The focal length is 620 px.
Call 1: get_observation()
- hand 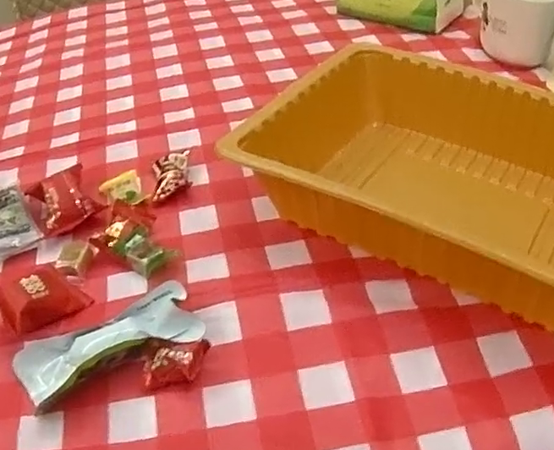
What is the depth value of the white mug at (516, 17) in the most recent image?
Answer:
0.62 m
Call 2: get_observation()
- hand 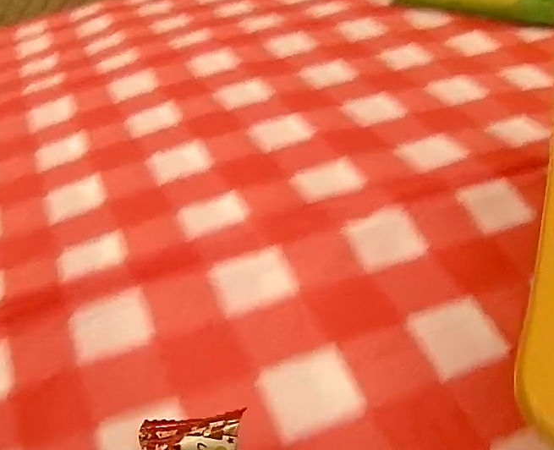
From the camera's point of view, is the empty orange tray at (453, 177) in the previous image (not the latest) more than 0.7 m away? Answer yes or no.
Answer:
no
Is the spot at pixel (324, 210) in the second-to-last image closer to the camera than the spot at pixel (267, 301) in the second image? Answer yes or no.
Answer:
no
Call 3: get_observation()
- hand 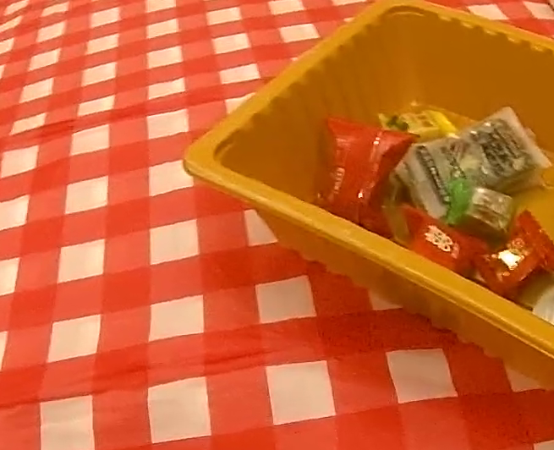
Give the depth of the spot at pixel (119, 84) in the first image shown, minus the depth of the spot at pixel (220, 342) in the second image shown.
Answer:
0.46 m
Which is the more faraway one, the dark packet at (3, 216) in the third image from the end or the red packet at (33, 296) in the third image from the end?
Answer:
the dark packet
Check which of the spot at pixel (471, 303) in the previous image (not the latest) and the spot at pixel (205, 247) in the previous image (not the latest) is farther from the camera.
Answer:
the spot at pixel (205, 247) in the previous image (not the latest)
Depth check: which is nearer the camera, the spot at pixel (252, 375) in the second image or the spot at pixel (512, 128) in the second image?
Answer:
the spot at pixel (252, 375) in the second image
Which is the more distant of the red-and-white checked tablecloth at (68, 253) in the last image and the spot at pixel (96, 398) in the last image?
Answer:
the red-and-white checked tablecloth at (68, 253) in the last image
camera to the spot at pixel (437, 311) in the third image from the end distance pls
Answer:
0.39 m
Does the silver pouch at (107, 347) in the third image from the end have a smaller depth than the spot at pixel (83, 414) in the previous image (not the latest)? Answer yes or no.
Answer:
no
